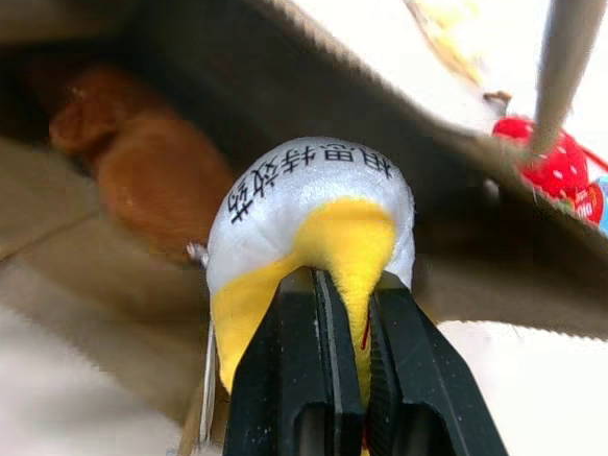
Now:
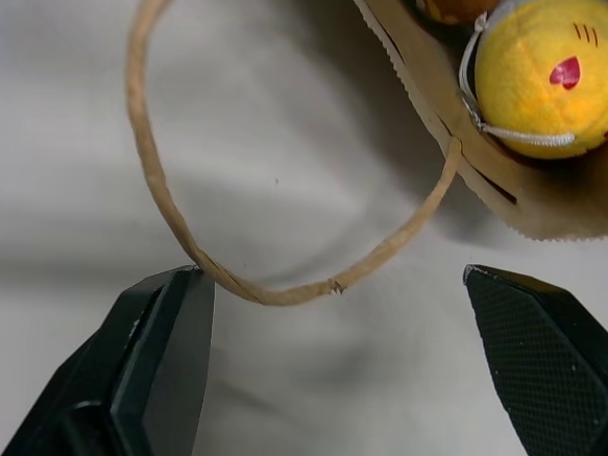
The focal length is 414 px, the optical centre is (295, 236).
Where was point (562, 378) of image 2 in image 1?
on the gripper
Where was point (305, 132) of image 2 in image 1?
[63, 427]
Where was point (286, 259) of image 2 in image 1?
out of view
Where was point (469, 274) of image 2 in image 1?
on the gripper
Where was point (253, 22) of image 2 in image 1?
out of view
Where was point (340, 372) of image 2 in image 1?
out of view
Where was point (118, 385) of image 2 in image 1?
on the gripper
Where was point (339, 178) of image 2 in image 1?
out of view
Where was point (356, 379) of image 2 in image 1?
out of view
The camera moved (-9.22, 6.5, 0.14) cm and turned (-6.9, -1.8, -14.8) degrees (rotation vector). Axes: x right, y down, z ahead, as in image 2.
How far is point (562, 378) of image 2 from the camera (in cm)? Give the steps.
Same point in image 1: it moves with the camera, so can't triangulate
Depth ≈ 6.7 cm
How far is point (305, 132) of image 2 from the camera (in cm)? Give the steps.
Same point in image 1: (63, 427)
Lens distortion: small
With the camera's turn undone = (63, 427) rotated by (6.9, 1.8, 14.8) degrees = (56, 308)
Parallax in x = 56 - 305 = -249 px
Pixels from centre = 56 - 295 = -239 px
Depth = (focal length * move right - pixels from centre * move ahead) / parallax = (414 * (-9.22) - (-239) * 0.14) / (-249) = (-3817.08 - (-33.46)) / (-249) = -3783.62 / (-249) = 15.2 cm
